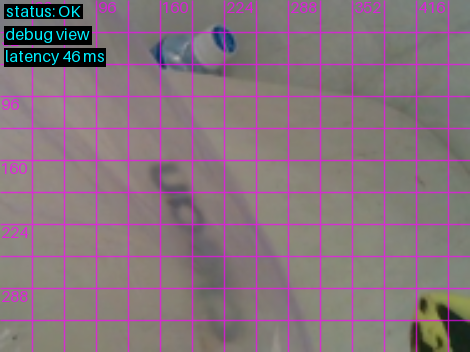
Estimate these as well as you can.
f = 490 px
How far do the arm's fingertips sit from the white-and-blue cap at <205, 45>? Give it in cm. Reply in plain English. 32.1cm, roughly.
